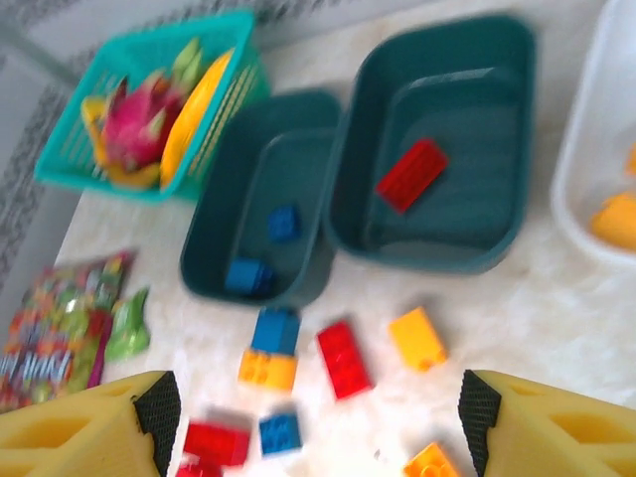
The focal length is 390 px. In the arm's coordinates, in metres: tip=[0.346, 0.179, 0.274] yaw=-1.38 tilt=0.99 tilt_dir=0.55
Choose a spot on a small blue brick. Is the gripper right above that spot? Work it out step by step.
Small blue brick: pixel (276, 325)
Going straight down, the gripper lands at: (478, 416)
Gap right in the image ≈ -0.166 m
Gap up in the image ≈ 0.084 m
Image right, in the arm's axes = (cos(yaw), sin(yaw)) = (cos(-1.38), sin(-1.38)) = (0.190, -0.982)
Image up, in the arm's axes = (-sin(yaw), cos(yaw)) = (0.982, 0.190)
Move = gap right × image right + gap up × image up = -0.166 × (0.190, -0.982) + 0.084 × (0.982, 0.190) = (0.051, 0.179) m
New position = tip + move = (0.346, 0.179) + (0.051, 0.179) = (0.397, 0.358) m
Length of the move = √(0.051² + 0.179²) = 0.186 m
Lined up (within 0.02 m)? 0.186 ≥ 0.02, so no
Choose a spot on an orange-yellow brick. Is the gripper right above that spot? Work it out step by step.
Orange-yellow brick: pixel (413, 335)
Going straight down, the gripper lands at: (478, 416)
Gap right in the image ≈ -0.034 m
Gap up in the image ≈ 0.061 m
Image right, in the arm's axes = (cos(yaw), sin(yaw)) = (cos(-1.38), sin(-1.38)) = (0.190, -0.982)
Image up, in the arm's axes = (-sin(yaw), cos(yaw)) = (0.982, 0.190)
Move = gap right × image right + gap up × image up = -0.034 × (0.190, -0.982) + 0.061 × (0.982, 0.190) = (0.053, 0.045) m
New position = tip + move = (0.346, 0.179) + (0.053, 0.045) = (0.399, 0.224) m
Length of the move = √(0.053² + 0.045²) = 0.070 m
Lined up (within 0.02 m)? 0.070 ≥ 0.02, so no
